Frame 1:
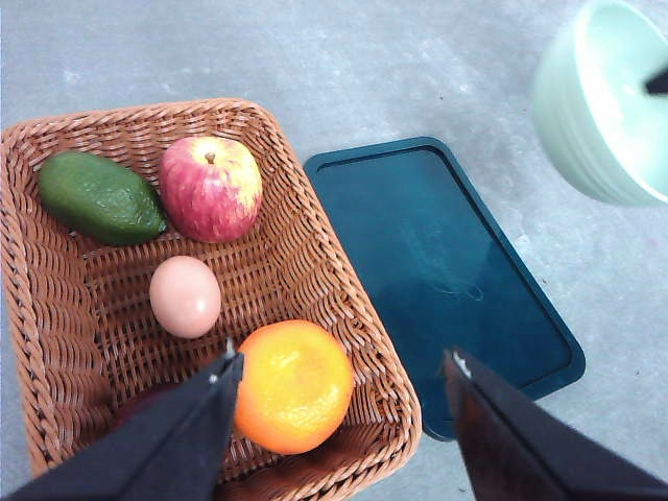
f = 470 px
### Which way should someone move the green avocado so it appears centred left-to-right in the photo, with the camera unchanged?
right

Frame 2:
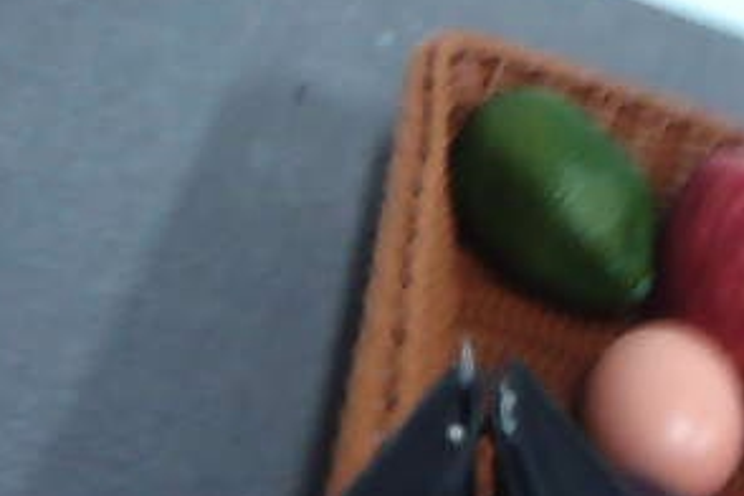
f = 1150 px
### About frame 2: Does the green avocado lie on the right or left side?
right

